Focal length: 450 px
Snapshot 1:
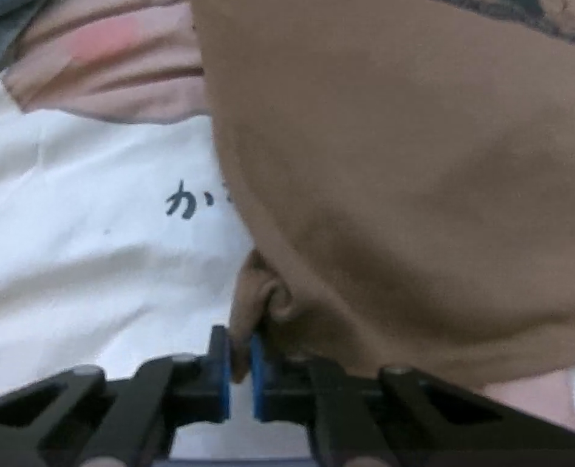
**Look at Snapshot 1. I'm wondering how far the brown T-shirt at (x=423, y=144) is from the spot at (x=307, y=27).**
Just about 8.5 cm.

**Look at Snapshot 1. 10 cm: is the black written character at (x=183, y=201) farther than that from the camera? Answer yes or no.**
yes

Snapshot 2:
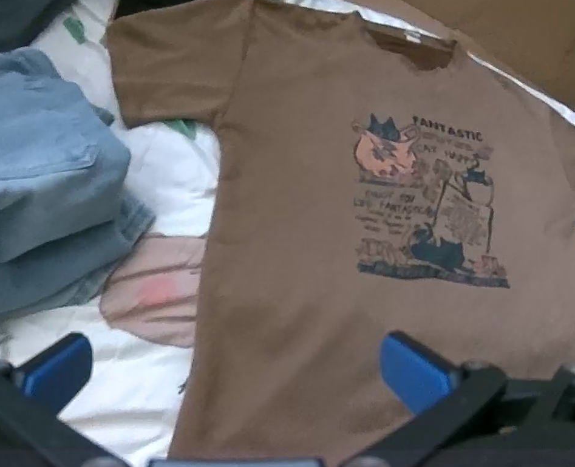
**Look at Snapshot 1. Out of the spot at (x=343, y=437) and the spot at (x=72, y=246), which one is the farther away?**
the spot at (x=72, y=246)

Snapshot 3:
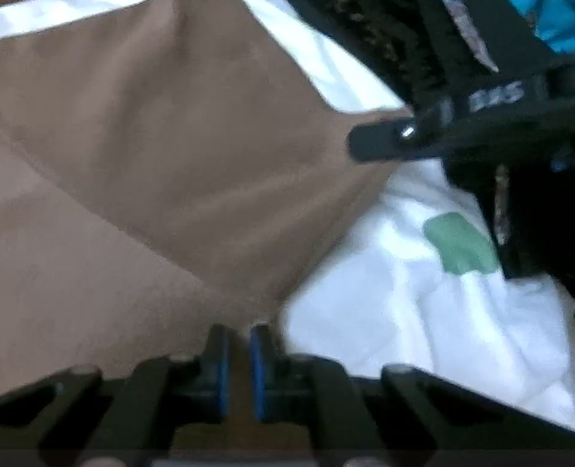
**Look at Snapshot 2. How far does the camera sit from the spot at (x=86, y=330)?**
The camera is 35.5 cm from the spot at (x=86, y=330).

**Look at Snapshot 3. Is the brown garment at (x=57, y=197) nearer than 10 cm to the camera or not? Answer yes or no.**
no

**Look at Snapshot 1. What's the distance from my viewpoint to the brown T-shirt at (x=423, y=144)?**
22.2 cm or so.

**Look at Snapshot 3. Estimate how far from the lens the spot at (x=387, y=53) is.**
Its depth is about 28.9 cm.

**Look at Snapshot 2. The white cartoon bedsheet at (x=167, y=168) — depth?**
Somewhere near 45.1 cm.

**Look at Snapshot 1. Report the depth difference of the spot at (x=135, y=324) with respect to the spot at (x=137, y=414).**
Around 10.3 cm, I think.

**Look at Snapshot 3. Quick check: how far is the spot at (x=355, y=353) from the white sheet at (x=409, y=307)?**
Around 4.2 cm, point to point.

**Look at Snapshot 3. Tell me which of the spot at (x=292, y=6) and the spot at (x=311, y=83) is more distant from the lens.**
The spot at (x=292, y=6) sits farther back.

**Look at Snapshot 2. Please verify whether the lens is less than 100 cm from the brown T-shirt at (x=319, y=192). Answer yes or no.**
yes

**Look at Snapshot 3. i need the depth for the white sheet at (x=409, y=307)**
The camera is 21.1 cm from the white sheet at (x=409, y=307).

